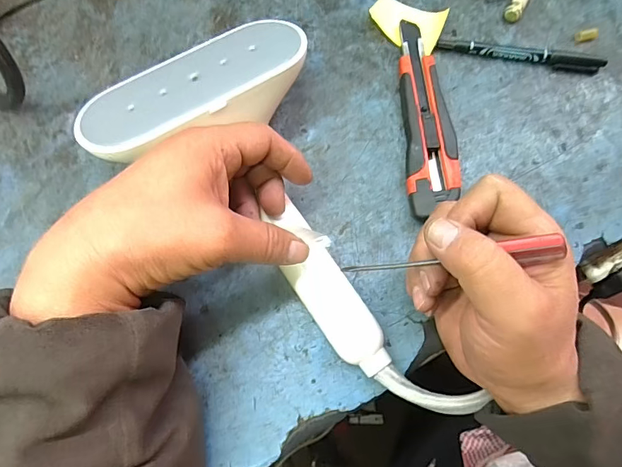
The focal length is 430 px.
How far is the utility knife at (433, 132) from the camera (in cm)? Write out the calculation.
Edge pixels: (411, 22), (426, 219)
Physical span across the view ~ 15.7 cm
Span in the image = sqrt((426 - 411)**2 + (219 - 22)**2) = 198 px
Depth = focal length * physical span / span in the image = 430 * 15.7 / 198 = 34.1 cm
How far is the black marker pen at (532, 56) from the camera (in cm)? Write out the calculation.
Edge pixels: (437, 42), (605, 66)
Physical span across the view ~ 14.4 cm
Span in the image = sqrt((605 - 437)**2 + (66 - 42)**2) = 170 px
Depth = focal length * physical span / span in the image = 430 * 14.4 / 170 = 36.4 cm
